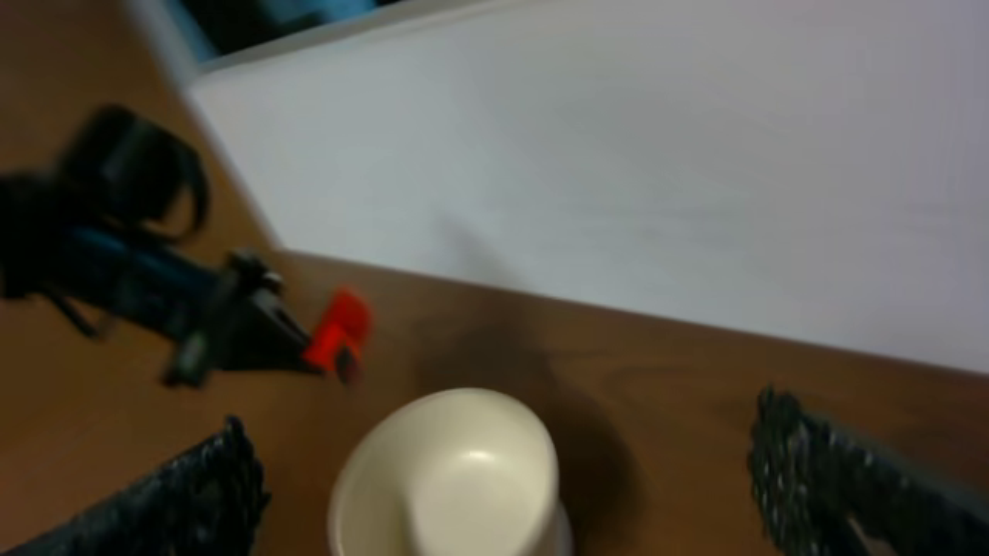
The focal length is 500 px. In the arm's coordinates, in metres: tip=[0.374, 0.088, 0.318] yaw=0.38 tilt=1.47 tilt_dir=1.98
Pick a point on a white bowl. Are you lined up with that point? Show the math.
White bowl: at (444, 493)
Going straight down, the gripper lands: below the image
Offset right in the image ≈ -0.114 m
Offset up in the image ≈ 0.207 m
Image right, in the arm's axes = (cos(yaw), sin(yaw)) = (cos(0.38), sin(0.38)) = (0.929, 0.371)
Image up, in the arm's axes = (-sin(yaw), cos(yaw)) = (-0.371, 0.929)
Move = offset right * image right + offset up * image up = -0.114 * (0.929, 0.371) + 0.207 * (-0.371, 0.929) = (-0.183, 0.150) m
Target = tip + move = (0.374, 0.088) + (-0.183, 0.150) = (0.191, 0.238) m
Distance to move = sqrt((-0.183)^2 + 0.150^2) = 0.237 m
Lined up (within 0.02 m)? 0.237 >= 0.02, so no
